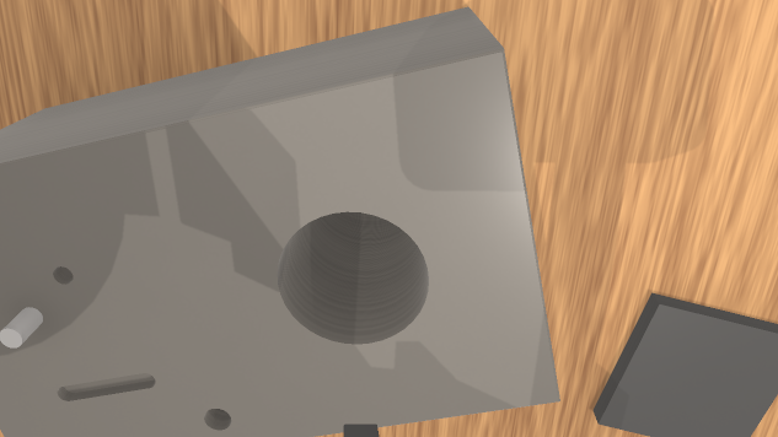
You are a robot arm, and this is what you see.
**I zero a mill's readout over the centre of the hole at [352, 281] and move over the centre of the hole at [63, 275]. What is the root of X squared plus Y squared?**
0.066 meters

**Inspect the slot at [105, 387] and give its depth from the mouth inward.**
0.003 meters

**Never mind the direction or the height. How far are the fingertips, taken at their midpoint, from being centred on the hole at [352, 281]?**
0.029 meters

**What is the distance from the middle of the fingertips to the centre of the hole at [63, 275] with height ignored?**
0.038 meters

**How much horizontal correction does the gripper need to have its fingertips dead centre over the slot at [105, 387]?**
0.041 meters

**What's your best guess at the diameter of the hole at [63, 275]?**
0.005 meters

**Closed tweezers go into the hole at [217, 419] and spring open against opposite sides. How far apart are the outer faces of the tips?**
0.007 meters

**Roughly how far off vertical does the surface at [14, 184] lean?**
90°

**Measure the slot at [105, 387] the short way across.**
0.005 meters

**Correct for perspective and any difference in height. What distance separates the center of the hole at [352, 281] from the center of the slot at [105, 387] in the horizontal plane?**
0.069 meters

